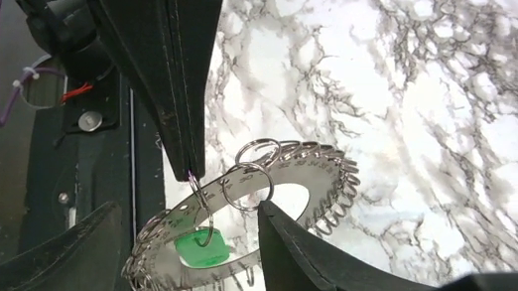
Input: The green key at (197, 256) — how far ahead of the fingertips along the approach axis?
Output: 0.007 meters
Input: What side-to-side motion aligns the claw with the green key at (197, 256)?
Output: right 0.003 meters
